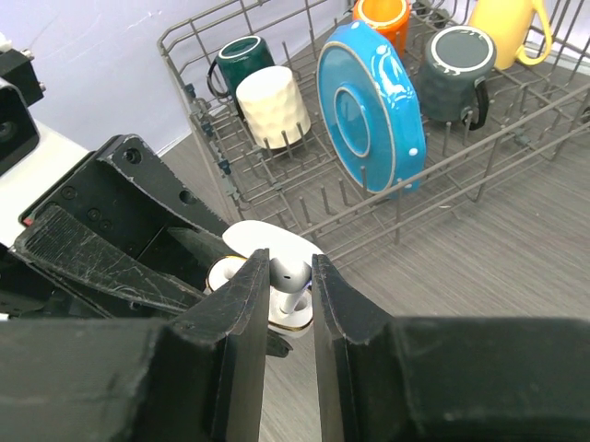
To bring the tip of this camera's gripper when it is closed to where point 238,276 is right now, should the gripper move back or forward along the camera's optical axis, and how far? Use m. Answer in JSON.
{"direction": "back", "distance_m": 0.035}

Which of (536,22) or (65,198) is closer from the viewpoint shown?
(65,198)

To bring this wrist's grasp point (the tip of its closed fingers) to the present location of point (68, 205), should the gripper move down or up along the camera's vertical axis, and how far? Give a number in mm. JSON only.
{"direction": "up", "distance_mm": 25}

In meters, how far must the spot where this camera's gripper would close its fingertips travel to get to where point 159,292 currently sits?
0.062

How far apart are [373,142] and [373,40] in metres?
0.095

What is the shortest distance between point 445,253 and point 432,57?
9.40 inches

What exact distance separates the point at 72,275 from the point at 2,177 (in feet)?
0.191

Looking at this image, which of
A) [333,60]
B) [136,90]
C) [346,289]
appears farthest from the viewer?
[136,90]

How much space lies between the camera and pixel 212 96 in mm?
643

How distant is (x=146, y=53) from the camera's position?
59.4cm

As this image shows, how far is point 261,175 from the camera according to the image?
0.546 m

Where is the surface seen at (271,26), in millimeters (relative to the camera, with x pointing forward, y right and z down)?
(641, -45, -348)

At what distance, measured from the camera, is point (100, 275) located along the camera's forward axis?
155 mm

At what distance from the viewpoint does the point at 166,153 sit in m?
0.639

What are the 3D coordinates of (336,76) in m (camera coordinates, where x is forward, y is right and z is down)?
(0.387, 0.044, -0.155)

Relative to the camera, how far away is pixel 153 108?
656 millimetres

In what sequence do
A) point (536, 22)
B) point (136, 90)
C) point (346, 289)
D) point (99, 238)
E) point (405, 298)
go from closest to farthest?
point (346, 289) < point (99, 238) < point (405, 298) < point (536, 22) < point (136, 90)

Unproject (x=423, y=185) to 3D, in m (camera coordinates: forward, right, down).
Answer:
(0.494, 0.174, -0.048)

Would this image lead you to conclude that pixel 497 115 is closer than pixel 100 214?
No

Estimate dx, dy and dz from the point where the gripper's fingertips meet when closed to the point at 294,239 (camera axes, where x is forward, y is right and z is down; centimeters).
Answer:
(1.6, 0.2, -0.9)

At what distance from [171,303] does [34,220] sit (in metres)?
0.066

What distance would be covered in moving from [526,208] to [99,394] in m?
0.517

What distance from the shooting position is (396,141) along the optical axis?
12.65 inches

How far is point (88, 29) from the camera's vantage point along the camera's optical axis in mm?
522

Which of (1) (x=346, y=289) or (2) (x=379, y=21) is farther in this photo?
(2) (x=379, y=21)

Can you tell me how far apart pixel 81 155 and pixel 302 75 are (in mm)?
558

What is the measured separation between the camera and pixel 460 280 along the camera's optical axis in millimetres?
418
